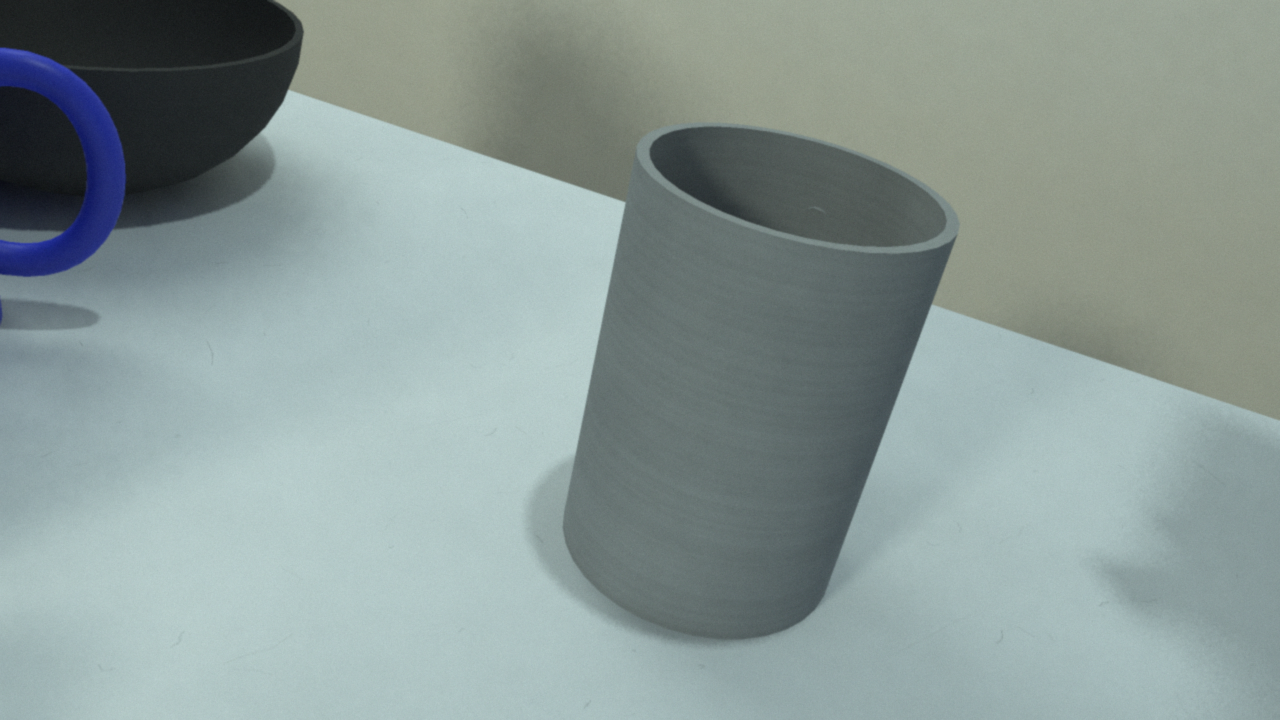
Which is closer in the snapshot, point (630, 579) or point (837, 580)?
point (630, 579)

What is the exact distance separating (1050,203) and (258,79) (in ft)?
1.61

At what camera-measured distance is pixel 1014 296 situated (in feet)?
2.31

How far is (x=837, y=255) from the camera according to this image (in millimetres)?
213

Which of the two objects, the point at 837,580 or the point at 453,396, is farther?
the point at 453,396

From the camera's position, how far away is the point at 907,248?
8.68 inches

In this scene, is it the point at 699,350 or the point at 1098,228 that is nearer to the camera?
the point at 699,350

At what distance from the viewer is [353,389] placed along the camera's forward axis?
1.080 ft

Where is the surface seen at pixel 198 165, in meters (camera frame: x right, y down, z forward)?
(-0.168, -0.074, 0.402)

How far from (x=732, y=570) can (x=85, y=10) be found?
1.314 feet

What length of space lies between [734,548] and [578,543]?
4.6cm

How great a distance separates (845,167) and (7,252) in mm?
241

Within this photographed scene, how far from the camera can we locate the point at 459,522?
0.28 m

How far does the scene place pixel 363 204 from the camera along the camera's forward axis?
17.71 inches

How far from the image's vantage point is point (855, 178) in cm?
27.4

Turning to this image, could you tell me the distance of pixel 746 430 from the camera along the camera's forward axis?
23.4cm

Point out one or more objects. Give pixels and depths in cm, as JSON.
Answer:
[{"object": "mug", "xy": [746, 371], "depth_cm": 22.7}]

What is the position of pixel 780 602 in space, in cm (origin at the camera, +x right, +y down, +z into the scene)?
(3.5, 6.1, 26.5)
